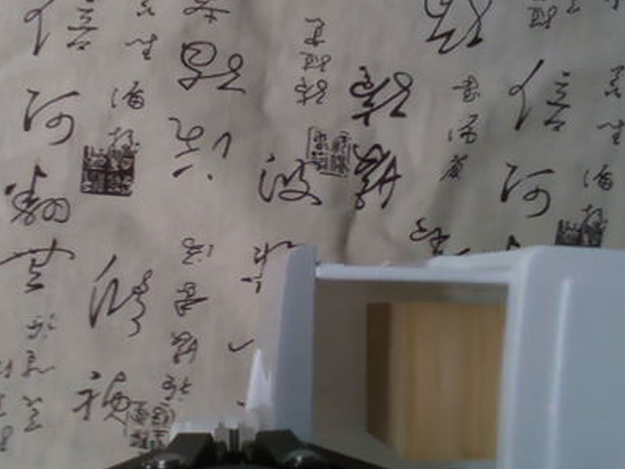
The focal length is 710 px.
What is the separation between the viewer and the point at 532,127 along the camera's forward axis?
18.62 inches

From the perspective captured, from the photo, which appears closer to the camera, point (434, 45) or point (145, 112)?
point (145, 112)

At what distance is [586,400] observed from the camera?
0.838 feet

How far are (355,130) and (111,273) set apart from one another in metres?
0.176

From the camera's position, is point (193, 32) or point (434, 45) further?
point (434, 45)

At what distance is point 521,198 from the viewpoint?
46.9 centimetres

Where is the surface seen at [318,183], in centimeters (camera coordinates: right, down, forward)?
(0.3, -3.1, 44.0)

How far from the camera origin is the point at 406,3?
46.6 cm

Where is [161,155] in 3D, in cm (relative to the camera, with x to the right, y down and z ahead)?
(-9.1, -4.8, 42.3)

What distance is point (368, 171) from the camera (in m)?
0.453

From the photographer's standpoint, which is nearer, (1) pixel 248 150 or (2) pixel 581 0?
(1) pixel 248 150

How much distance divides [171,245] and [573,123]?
27.0 centimetres

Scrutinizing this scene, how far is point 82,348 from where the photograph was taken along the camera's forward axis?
41.1 cm

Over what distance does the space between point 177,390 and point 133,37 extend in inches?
8.47

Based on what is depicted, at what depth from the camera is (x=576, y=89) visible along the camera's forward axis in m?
0.480

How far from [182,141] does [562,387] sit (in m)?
0.260

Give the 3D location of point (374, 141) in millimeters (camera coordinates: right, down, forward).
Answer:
(39, -59, 456)

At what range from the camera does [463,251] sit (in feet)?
1.513

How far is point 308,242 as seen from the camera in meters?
0.431

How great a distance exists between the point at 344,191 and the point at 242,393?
0.455 ft

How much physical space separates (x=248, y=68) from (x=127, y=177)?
3.98 inches
